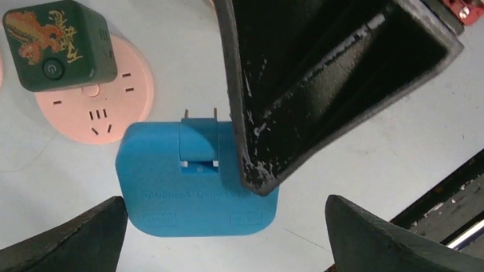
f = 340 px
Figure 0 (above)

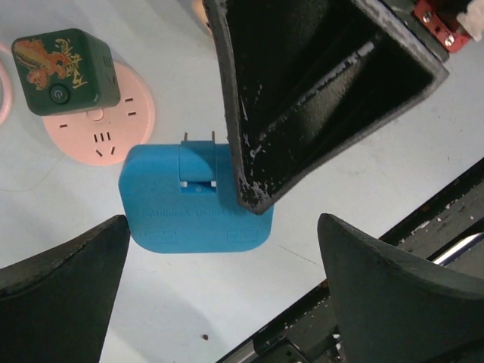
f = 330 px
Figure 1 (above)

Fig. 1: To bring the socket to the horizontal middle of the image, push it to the right.
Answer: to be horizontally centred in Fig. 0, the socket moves right.
